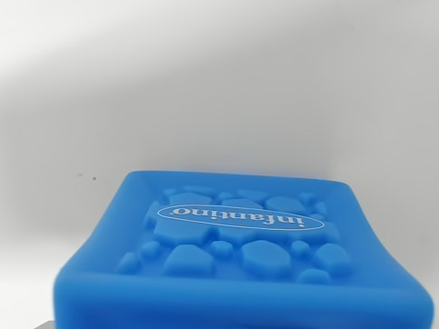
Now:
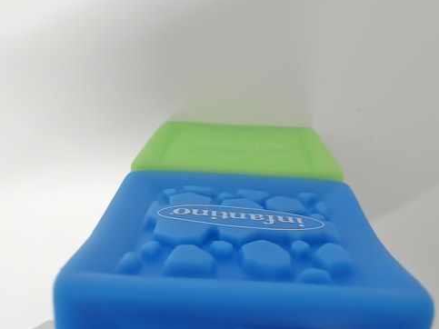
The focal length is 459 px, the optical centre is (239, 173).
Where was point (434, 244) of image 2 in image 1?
out of view
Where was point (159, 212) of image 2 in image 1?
moved
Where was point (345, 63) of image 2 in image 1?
out of view
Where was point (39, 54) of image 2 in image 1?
out of view
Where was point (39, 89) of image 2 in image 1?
out of view
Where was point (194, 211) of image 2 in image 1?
moved
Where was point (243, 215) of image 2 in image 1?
moved
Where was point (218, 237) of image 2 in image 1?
moved
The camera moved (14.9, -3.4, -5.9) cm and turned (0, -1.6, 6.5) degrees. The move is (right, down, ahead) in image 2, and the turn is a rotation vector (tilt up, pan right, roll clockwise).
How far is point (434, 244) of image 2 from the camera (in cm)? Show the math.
In image 1: out of view, so can't triangulate
Depth ≈ 17.5 cm
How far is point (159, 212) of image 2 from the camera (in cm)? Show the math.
In image 1: it moved, so can't triangulate
Depth ≈ 9.0 cm
